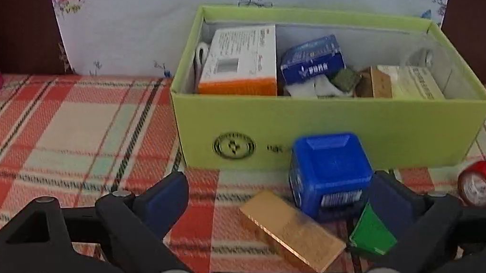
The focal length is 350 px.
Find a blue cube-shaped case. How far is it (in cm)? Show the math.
Pixel: (330, 172)
Edge pixels: (313, 135), (343, 209)
Apparent size = √((343 − 313)² + (209 − 135)²) = 80 px
Real size ≈ 6.3 cm
Depth = focal length × real size ÷ apparent size = 350 × 6.3 ÷ 80 = 27.6 cm
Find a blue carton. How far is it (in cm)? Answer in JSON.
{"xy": [313, 59], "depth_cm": 31.4}
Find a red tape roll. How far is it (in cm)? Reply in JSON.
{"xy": [480, 184], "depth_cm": 28.2}
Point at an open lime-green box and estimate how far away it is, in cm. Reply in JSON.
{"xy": [330, 130], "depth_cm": 28.5}
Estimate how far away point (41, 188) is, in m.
0.271
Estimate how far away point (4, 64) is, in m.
0.409
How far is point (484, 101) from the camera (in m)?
0.277
